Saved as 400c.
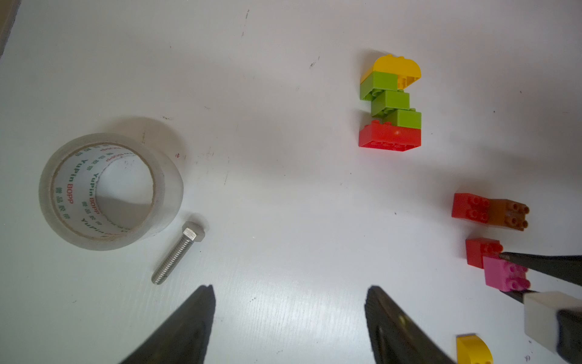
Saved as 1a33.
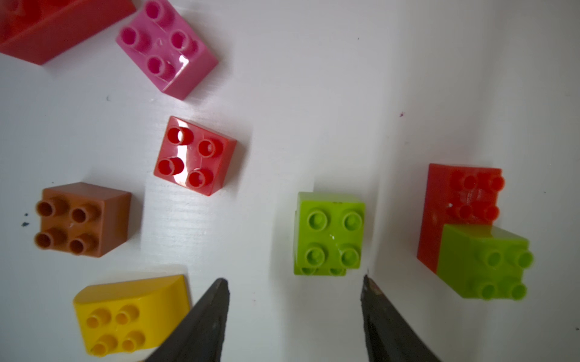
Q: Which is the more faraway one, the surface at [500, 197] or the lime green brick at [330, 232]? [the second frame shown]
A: Of the surface at [500, 197] and the lime green brick at [330, 232], the more distant from the viewpoint is the surface at [500, 197].
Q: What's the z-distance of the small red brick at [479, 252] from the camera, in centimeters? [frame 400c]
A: From where the picture was taken, the small red brick at [479, 252] is about 26.1 cm away.
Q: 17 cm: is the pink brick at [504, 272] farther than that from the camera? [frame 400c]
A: yes
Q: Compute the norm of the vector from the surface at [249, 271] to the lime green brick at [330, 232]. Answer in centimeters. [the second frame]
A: As the crow flies, the surface at [249, 271] to the lime green brick at [330, 232] is 6.6 cm.
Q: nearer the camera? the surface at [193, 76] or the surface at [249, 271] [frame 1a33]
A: Weighing the surface at [193, 76] against the surface at [249, 271] for camera distance, the nearer is the surface at [193, 76].
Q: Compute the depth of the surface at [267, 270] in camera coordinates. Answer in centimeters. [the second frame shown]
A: By my estimate, the surface at [267, 270] is 13.7 cm from the camera.
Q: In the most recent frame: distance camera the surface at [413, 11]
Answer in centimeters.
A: The surface at [413, 11] appears at a camera distance of 11.9 cm.
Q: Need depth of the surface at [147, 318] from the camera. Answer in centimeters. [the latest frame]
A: Along the camera's viewing axis, the surface at [147, 318] is 11.8 cm out.
